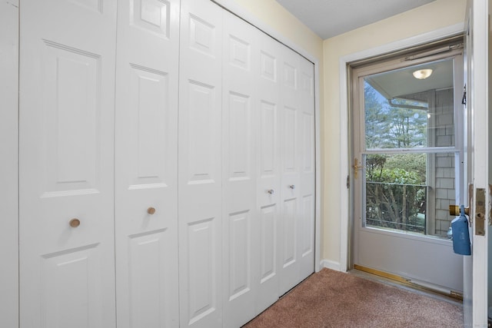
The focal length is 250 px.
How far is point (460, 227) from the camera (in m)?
1.023
